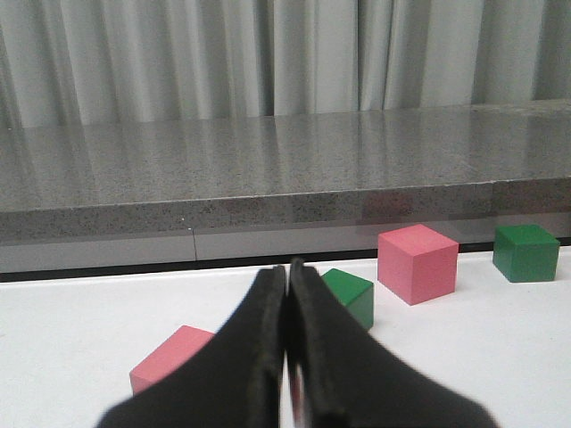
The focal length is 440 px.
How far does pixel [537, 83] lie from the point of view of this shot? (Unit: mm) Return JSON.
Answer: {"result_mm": 1172}
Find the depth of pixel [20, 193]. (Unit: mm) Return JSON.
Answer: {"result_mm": 596}
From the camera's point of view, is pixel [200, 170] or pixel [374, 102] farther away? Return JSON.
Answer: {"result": "pixel [374, 102]"}
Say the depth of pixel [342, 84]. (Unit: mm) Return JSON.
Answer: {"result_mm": 1132}
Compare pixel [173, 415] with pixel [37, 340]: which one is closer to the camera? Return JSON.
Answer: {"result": "pixel [173, 415]"}
